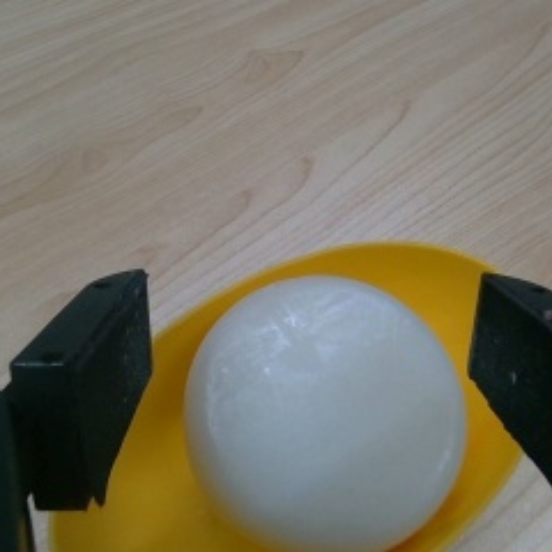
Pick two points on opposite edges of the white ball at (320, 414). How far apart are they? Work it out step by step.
Actual span ≈ 6.1 cm
Opposite edges: (187, 414), (463, 414)
Span in the image = 463 - 187 = 276 px
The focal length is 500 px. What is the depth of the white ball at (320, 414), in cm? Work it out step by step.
Distance = focal length * actual span / span in the image = 500 * 6.1 / 276 = 11.1 cm
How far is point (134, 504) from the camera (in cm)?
12.1
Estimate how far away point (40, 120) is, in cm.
24.0
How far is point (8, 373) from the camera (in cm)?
17.6
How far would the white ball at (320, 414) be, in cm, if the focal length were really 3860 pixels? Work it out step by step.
Distance = focal length * actual span / span in the image = 3860 * 6.1 / 276 = 85.3 cm
